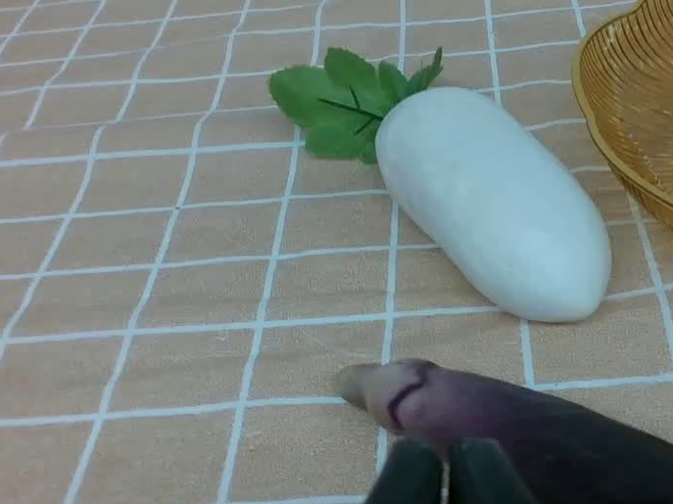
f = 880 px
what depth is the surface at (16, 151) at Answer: 45.3 centimetres
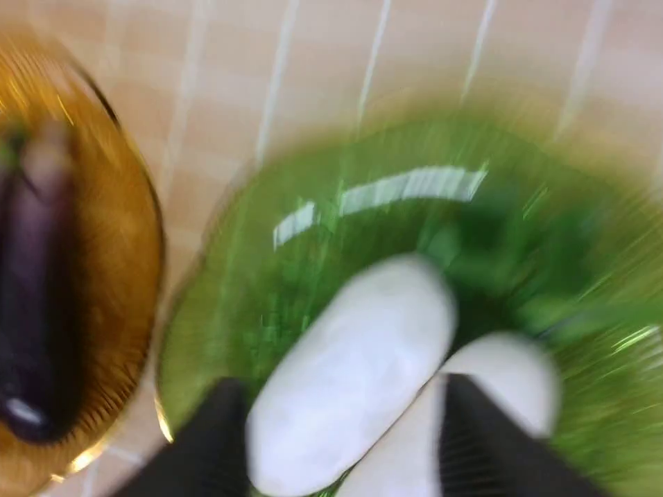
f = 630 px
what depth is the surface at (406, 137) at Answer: 27.2 centimetres
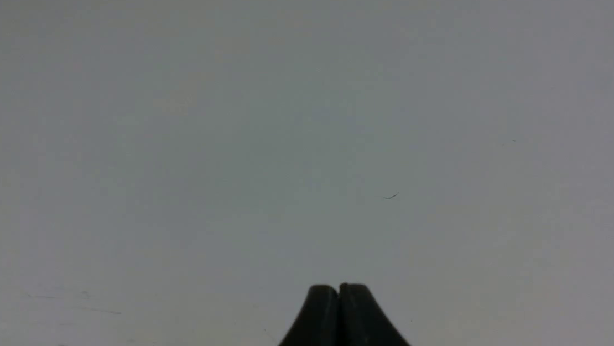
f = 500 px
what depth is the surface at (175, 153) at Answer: 33.9 centimetres
